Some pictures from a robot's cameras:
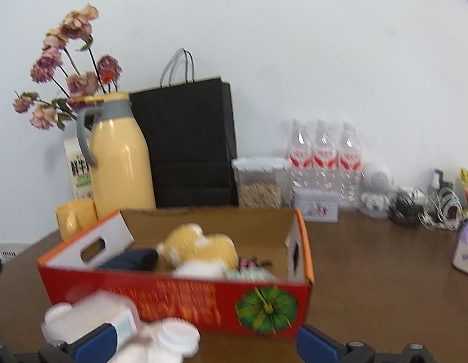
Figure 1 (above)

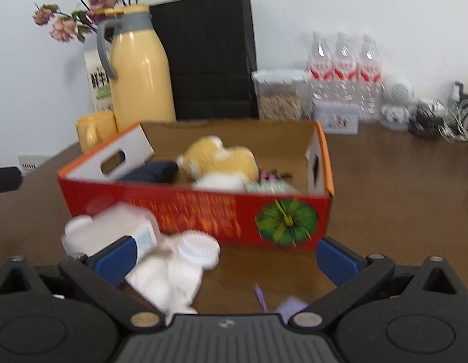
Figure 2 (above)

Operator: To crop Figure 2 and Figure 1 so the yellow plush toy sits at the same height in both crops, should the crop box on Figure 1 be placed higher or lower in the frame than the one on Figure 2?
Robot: Lower
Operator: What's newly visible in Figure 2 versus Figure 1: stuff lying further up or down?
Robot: Down
